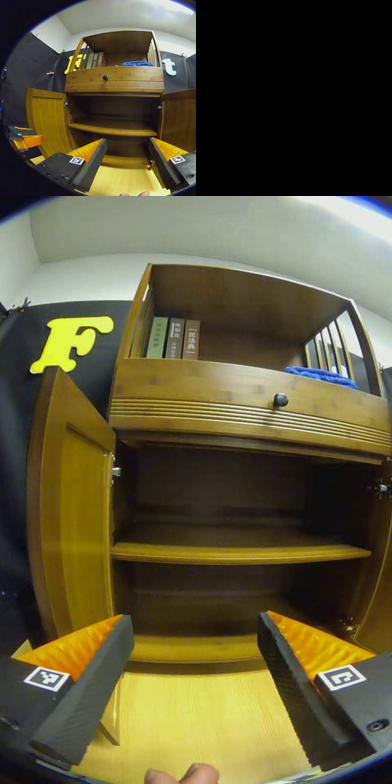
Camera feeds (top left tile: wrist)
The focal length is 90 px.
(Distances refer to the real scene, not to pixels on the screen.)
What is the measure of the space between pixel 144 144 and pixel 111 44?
111.1 cm

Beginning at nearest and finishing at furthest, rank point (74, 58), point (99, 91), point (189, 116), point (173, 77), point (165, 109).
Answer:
1. point (189, 116)
2. point (165, 109)
3. point (99, 91)
4. point (74, 58)
5. point (173, 77)

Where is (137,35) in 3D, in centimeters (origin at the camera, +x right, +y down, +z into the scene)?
(24.8, -56.7, 46.4)

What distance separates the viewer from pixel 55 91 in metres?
1.00

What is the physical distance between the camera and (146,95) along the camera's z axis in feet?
1.13

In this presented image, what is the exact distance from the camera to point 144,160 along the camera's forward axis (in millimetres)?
390

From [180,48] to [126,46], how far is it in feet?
3.42

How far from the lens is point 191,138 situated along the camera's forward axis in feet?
0.31

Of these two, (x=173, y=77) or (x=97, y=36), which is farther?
(x=173, y=77)

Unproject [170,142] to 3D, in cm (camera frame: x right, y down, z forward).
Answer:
(24.3, 18.7, 19.2)

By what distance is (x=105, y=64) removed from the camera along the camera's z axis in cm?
80.0

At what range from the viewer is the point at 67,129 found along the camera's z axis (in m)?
0.49

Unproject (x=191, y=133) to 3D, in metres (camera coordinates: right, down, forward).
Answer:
(0.210, 0.101, 0.097)

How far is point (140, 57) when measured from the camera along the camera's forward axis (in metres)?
0.72

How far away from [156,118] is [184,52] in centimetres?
138.9

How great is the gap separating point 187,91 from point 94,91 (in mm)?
375

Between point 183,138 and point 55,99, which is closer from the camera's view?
point 183,138

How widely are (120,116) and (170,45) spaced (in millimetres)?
1407

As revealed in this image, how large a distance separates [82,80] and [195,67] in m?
1.24

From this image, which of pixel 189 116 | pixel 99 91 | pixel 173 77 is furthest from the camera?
pixel 173 77

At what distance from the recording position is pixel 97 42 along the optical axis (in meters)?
0.65

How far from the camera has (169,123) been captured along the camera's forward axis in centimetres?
23.0
